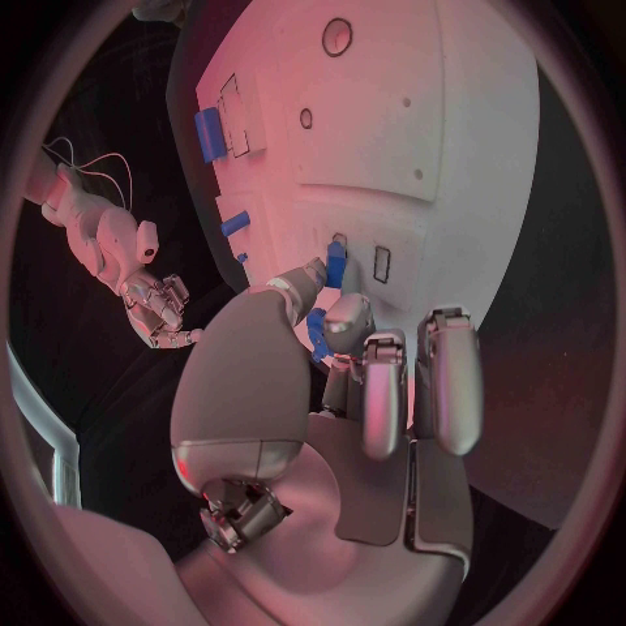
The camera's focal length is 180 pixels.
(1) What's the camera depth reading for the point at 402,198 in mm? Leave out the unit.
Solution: 93
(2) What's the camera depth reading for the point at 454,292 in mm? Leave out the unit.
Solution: 97
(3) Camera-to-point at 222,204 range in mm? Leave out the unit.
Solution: 242
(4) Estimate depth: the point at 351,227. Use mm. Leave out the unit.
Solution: 126
